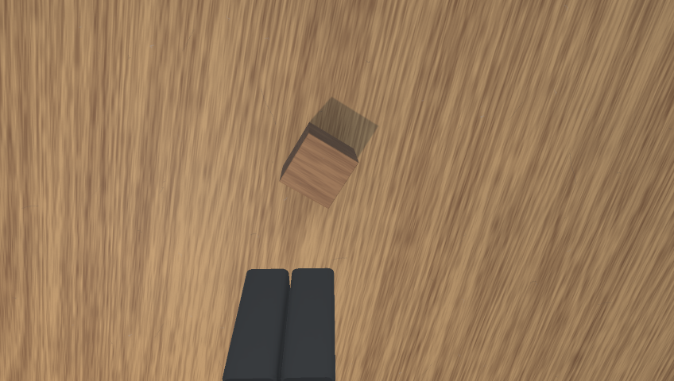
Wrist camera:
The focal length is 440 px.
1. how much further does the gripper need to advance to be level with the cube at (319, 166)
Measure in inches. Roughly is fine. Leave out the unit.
5
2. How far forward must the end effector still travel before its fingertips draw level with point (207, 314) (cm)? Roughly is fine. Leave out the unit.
13
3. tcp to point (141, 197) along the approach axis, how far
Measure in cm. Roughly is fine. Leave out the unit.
15
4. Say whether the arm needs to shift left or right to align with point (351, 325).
right
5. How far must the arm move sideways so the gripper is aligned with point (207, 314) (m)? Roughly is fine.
left 0.07
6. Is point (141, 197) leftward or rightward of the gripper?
left
